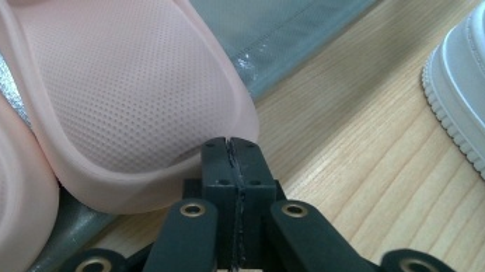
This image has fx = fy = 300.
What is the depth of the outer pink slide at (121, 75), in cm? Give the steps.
True size ≈ 8.3 cm
Endpoints: (31, 121), (209, 32)
Size in the image = √((209 − 31)² + (121 − 32)²) = 199 px
Distance from the camera = focal length × true size ÷ size in the image = 300 × 8.3 ÷ 199 = 12.5 cm
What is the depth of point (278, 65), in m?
0.17
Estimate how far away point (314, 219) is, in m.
0.07
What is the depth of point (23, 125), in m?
0.12
